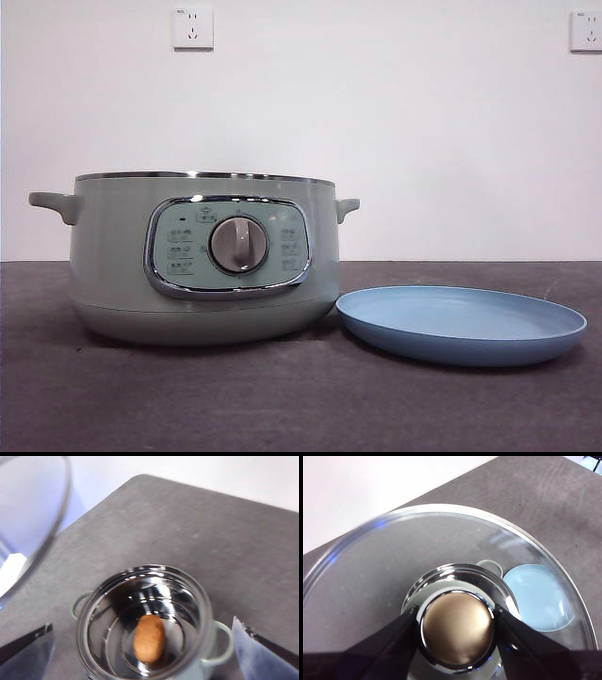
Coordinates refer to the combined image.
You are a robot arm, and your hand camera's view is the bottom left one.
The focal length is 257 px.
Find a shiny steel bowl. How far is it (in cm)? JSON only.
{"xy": [110, 622], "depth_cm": 53.5}
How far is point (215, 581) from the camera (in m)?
0.61
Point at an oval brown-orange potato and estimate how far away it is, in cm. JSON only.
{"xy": [148, 638], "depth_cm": 44.4}
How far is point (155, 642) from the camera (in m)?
0.44
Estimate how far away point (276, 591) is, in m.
0.56
